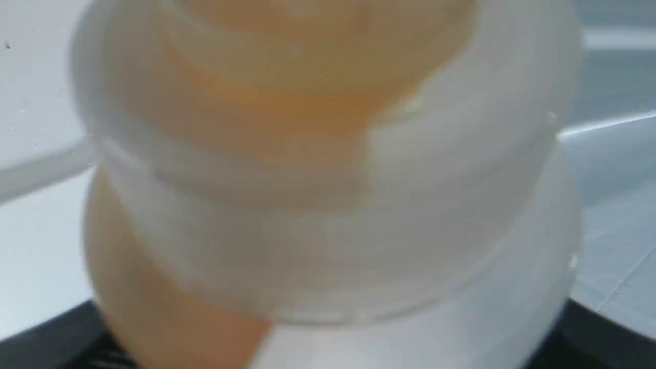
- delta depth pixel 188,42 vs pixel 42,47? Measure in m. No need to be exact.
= 0.08
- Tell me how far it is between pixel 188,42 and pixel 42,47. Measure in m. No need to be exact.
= 0.10
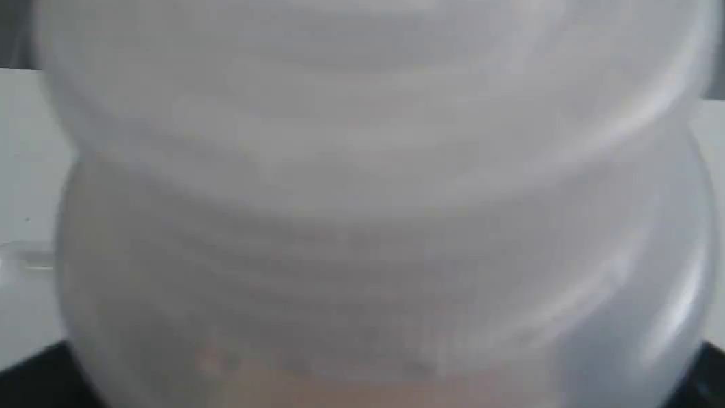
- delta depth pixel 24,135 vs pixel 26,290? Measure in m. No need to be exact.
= 0.08
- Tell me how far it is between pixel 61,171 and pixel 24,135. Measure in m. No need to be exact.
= 0.05
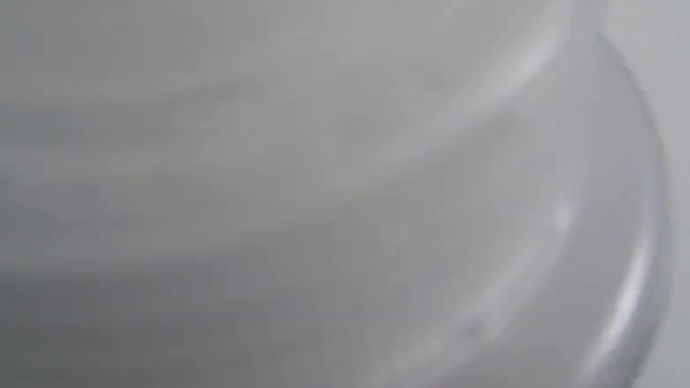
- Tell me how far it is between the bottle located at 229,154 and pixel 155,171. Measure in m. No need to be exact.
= 0.02
